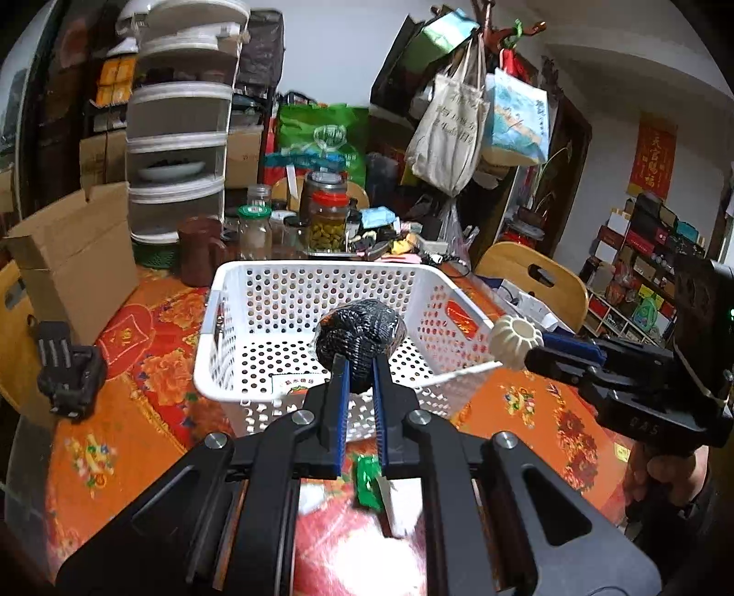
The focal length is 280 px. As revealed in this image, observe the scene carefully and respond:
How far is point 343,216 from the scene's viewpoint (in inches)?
25.20

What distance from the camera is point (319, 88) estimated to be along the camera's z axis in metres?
1.11

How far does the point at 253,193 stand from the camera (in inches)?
22.30

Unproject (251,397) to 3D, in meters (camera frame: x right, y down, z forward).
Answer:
(-0.075, 0.075, 0.173)

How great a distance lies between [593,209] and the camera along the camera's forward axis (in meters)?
2.19

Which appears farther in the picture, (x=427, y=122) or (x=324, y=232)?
(x=427, y=122)

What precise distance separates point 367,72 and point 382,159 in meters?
0.54

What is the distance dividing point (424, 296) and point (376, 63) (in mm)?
1394

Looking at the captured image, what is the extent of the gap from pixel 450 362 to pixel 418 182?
95.1 cm

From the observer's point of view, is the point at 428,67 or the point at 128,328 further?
the point at 428,67

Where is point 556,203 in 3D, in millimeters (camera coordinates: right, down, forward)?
(2101, -901, 2381)

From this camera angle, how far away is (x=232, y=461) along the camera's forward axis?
0.198ft

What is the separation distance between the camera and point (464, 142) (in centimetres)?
77.4

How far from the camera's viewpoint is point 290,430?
0.241ft

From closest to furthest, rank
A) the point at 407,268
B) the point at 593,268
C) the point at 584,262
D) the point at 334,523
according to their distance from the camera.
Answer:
the point at 334,523, the point at 407,268, the point at 593,268, the point at 584,262

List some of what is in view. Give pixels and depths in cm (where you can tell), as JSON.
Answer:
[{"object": "green packet", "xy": [367, 481], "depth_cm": 23.2}, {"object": "dark knitted soft ball", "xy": [360, 332], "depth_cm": 11.7}, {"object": "tiered food cover", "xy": [179, 151]}, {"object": "white perforated basket", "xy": [257, 293], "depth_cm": 35.1}, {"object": "cardboard box", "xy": [73, 256]}, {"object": "brown cup", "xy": [199, 250], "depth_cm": 43.7}]

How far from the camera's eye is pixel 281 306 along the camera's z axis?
37.4 centimetres

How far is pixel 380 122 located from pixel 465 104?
64.6cm
